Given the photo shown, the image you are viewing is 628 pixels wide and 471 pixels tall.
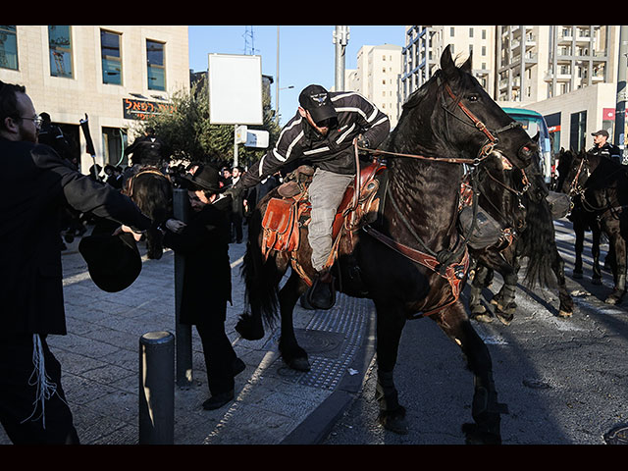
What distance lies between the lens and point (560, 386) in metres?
4.48

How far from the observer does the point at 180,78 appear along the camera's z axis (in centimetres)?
2583

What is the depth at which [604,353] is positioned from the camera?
207 inches

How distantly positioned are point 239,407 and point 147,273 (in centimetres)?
609

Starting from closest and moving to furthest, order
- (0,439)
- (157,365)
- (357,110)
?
(157,365)
(0,439)
(357,110)

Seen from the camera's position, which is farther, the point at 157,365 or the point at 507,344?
the point at 507,344

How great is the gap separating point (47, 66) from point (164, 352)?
2226 cm

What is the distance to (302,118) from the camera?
436cm

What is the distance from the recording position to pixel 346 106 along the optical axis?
169 inches

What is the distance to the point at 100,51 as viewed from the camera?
22.6 meters

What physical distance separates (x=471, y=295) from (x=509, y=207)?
1.44 meters

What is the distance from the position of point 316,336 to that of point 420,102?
10.8 feet

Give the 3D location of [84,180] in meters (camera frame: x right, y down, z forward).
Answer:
(-1.08, -0.26, 2.30)

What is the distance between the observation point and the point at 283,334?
506 centimetres

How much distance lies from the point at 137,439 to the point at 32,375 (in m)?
1.39

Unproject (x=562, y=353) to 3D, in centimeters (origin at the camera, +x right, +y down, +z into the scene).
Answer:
(270, 128, 530)

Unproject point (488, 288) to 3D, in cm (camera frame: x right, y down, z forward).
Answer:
(303, 93, 849)

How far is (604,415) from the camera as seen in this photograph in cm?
392

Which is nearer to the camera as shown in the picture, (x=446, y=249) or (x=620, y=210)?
(x=446, y=249)

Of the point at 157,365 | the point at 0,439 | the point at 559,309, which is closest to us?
the point at 157,365

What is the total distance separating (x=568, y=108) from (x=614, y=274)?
42740 mm

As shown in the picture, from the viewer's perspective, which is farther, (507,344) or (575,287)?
(575,287)

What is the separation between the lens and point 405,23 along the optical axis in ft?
13.9
